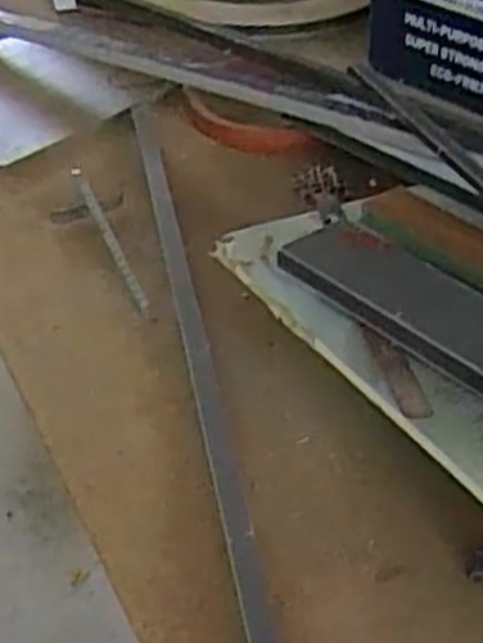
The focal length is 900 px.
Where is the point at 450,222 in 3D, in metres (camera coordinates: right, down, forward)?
(0.157, -0.073, 0.690)

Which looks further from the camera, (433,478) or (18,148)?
(18,148)

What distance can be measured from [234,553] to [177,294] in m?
0.256

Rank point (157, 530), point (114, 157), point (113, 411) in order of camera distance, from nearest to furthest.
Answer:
point (157, 530) → point (113, 411) → point (114, 157)

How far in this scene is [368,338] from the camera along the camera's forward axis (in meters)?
0.612

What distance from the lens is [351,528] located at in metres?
0.555

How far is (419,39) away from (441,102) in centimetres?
6.4

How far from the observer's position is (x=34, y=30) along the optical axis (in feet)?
3.479

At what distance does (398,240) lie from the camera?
681 millimetres

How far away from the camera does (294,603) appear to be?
20.26 inches

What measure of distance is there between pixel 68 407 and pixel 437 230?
30.2 centimetres

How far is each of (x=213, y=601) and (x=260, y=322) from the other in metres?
0.254

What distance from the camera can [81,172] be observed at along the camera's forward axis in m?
0.851

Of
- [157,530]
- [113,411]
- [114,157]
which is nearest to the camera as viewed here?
[157,530]

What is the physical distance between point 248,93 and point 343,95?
90mm

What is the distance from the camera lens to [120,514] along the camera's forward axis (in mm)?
578

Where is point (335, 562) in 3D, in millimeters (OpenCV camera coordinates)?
(58, 148, 538)

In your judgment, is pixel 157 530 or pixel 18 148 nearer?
pixel 157 530

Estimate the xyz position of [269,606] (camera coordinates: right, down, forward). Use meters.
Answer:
(0.016, 0.166, 0.511)

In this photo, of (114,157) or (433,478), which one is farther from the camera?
(114,157)

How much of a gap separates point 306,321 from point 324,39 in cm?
53.3

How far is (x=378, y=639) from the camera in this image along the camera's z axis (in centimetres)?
49.6

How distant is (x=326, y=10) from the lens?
108.4cm
